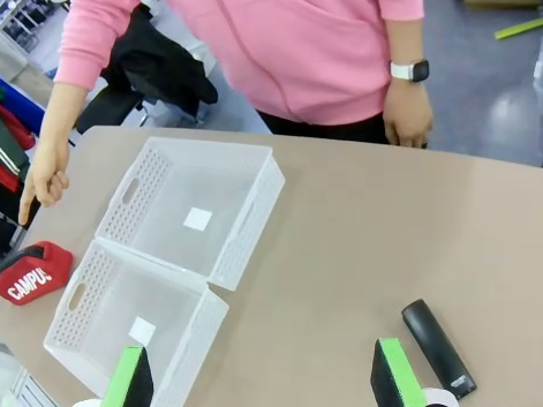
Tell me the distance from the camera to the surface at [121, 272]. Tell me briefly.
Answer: Depth: 71.9 centimeters.
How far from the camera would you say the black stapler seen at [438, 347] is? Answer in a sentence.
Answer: The camera is 40.1 centimeters from the black stapler seen at [438, 347].
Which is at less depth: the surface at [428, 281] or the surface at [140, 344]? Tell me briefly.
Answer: The surface at [428, 281] is in front.
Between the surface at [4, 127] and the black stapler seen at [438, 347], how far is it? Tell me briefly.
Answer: 195.1 centimeters
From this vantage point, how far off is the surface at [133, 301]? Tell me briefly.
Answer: The surface at [133, 301] sits about 67.2 centimeters away.
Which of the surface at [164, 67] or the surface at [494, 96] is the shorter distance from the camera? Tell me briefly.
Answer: The surface at [494, 96], by the look of it.
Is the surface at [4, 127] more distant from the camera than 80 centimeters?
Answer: yes
